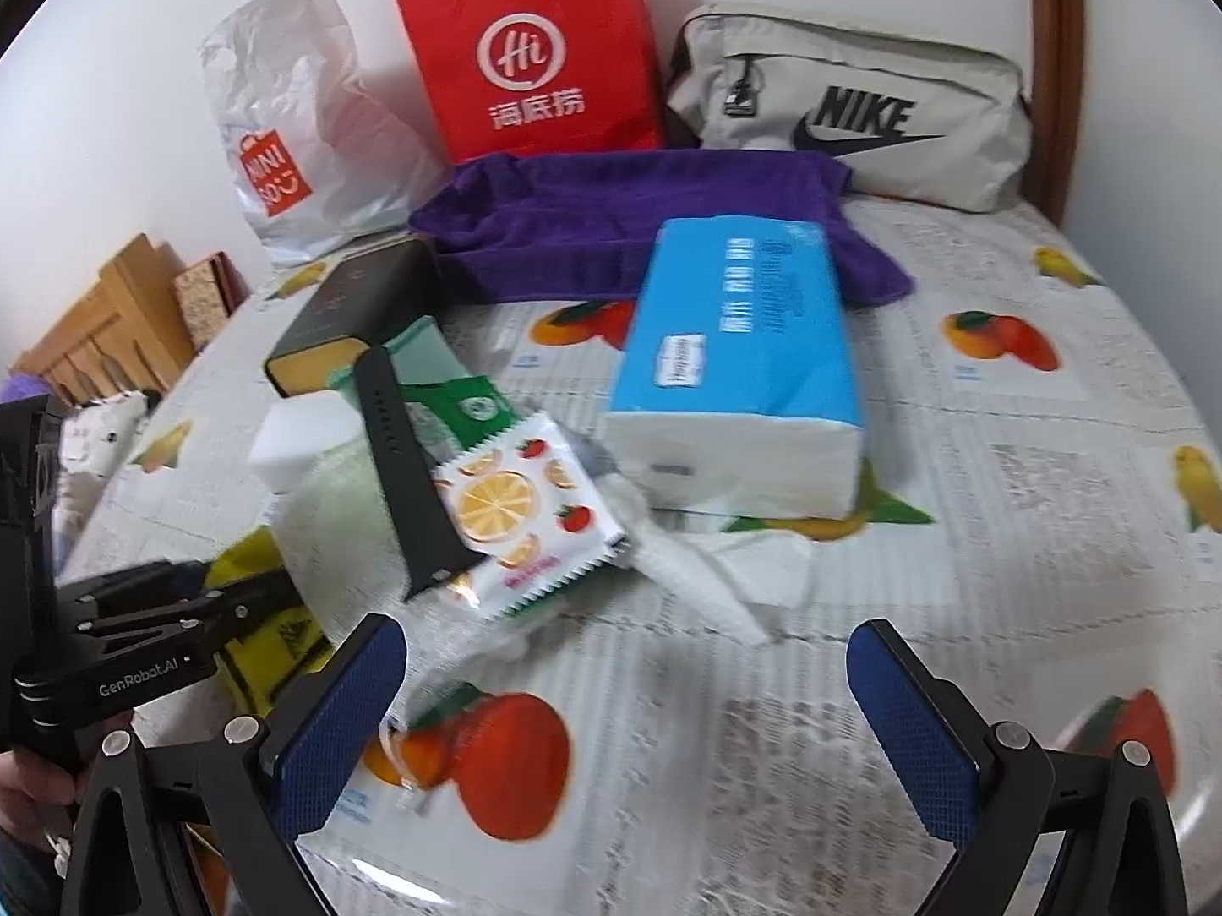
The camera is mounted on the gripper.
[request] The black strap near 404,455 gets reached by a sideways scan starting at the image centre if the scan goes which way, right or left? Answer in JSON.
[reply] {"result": "left"}
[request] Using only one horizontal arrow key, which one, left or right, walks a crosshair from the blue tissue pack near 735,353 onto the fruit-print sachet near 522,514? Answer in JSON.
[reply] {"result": "left"}
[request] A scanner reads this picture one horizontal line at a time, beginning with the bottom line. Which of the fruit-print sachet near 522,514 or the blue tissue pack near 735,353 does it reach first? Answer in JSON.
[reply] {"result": "the fruit-print sachet"}
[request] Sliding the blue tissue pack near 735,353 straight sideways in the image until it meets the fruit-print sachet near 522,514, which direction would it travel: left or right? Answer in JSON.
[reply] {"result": "left"}
